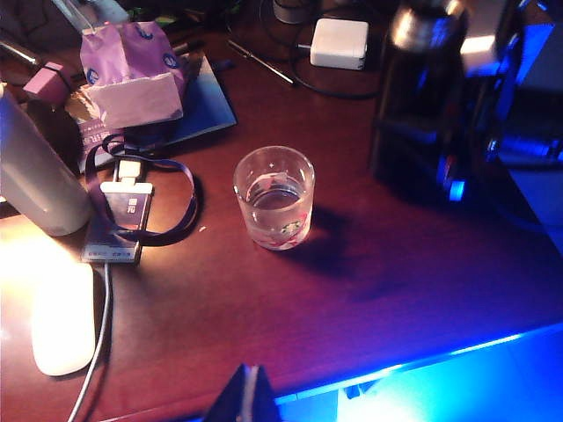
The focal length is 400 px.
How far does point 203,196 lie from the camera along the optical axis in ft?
1.583

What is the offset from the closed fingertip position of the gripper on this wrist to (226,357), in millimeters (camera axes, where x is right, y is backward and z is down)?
(-51, -294, 103)

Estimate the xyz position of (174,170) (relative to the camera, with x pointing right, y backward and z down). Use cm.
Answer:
(-14.4, -50.2, -5.3)

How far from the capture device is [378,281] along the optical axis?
423 mm

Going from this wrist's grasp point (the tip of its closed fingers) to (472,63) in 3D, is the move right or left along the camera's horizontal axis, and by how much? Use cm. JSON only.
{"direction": "right", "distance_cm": 14.3}

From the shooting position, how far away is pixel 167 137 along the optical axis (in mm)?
519

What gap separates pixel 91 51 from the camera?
499mm

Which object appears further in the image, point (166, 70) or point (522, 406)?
point (522, 406)

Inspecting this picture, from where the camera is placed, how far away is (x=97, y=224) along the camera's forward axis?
457 mm

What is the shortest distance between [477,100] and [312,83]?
0.984ft

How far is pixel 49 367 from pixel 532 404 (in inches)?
45.61

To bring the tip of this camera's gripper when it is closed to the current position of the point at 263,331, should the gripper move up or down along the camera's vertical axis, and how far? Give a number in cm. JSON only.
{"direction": "down", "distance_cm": 8.1}

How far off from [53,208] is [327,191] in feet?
0.981

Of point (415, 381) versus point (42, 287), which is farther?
point (415, 381)

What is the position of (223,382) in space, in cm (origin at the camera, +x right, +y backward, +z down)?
(-6.2, -37.8, 16.1)

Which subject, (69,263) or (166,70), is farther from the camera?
(166,70)

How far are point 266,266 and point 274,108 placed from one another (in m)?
0.233

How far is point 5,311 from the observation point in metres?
0.414

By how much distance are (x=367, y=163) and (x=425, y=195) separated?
0.259 feet

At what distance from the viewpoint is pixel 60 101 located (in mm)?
552

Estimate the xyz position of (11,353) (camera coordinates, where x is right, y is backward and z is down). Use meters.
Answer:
(-0.272, -0.392, 0.139)

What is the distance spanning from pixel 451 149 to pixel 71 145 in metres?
0.447

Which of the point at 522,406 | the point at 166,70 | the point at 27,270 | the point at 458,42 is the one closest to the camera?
the point at 458,42

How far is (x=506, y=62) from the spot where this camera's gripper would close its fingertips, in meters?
0.293

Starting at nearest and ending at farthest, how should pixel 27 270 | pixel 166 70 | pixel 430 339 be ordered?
pixel 430 339, pixel 27 270, pixel 166 70

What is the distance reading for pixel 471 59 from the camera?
0.954ft

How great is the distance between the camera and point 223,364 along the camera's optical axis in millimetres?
386
